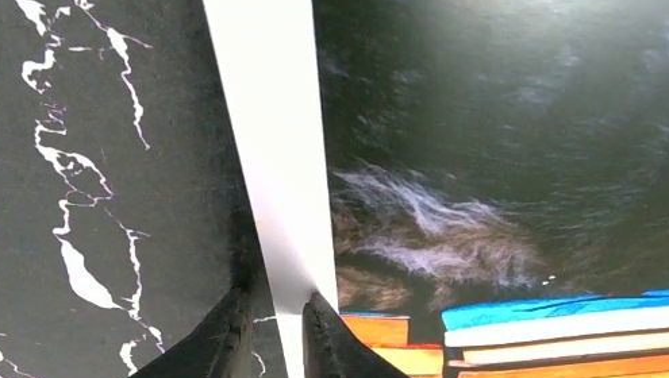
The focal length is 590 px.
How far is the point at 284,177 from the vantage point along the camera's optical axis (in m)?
0.117

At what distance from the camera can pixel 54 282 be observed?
0.139 metres

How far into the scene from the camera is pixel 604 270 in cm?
13.9

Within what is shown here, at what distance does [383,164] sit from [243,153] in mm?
27

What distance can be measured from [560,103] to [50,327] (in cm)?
13.6

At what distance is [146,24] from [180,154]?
0.027 m

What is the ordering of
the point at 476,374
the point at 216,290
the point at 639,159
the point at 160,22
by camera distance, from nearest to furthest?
the point at 160,22 → the point at 639,159 → the point at 216,290 → the point at 476,374

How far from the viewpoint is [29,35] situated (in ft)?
0.310

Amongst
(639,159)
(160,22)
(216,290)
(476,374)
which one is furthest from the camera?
(476,374)

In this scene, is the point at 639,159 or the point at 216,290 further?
the point at 216,290

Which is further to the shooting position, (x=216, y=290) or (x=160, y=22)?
(x=216, y=290)

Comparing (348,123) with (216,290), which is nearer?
(348,123)

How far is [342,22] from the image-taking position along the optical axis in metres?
0.095

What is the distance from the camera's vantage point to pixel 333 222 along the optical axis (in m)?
0.126

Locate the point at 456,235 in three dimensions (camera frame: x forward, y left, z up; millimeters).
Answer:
(129, -26, -10)

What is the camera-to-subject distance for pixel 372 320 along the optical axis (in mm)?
150

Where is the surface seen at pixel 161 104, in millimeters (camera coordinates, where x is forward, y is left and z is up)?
(105, 32, 15)

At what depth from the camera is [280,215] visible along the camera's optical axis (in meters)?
0.124

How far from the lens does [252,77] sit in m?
0.101

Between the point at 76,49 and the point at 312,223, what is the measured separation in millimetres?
58

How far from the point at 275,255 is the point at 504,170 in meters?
0.052

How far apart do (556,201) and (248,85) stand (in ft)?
0.220

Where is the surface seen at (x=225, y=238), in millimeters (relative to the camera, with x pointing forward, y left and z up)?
(130, 25, -11)
